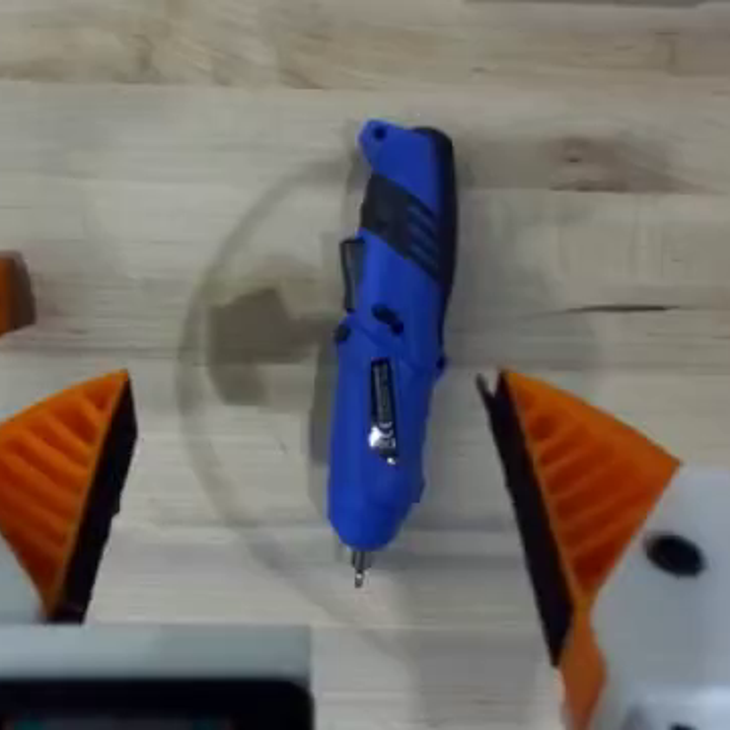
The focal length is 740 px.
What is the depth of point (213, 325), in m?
0.382
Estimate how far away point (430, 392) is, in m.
0.354
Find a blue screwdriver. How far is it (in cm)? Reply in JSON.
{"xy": [400, 252], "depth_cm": 34.0}
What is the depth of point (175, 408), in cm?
38.8
